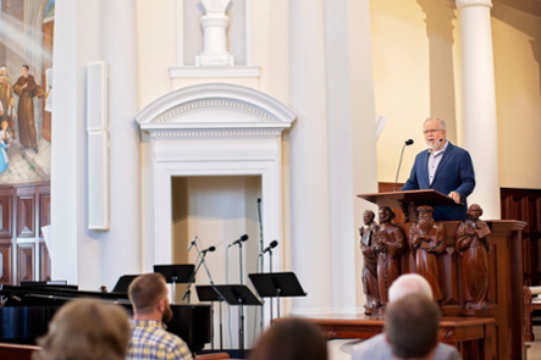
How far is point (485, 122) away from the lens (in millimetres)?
11741

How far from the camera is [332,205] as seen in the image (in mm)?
10585

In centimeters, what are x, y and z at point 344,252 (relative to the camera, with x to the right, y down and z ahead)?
(92, 89, 1049)

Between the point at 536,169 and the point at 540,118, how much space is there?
0.85 m

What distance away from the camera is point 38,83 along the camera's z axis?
11808mm

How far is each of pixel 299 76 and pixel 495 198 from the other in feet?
10.7

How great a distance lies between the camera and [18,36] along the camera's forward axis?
39.3 ft

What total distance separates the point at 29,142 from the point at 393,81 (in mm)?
5265

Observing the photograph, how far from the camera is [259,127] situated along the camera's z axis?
10569 millimetres

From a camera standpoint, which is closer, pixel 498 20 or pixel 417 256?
pixel 417 256

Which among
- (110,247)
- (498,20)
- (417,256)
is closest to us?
(417,256)

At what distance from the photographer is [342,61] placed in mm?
10664

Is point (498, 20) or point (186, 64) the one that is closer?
point (186, 64)

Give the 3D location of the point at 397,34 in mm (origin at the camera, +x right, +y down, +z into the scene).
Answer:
(1871, -2141, 12506)

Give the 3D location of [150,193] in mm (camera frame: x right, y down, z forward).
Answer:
(-1494, 167, 10682)

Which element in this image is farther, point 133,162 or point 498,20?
point 498,20

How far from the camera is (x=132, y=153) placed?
34.8 feet

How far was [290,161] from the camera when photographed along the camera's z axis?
35.3 feet

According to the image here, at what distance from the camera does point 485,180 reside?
1162 centimetres

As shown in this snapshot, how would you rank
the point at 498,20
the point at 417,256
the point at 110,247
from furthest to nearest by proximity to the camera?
the point at 498,20, the point at 110,247, the point at 417,256

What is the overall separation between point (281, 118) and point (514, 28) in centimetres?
523

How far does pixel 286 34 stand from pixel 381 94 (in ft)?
6.99

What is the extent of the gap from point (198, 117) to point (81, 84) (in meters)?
1.52
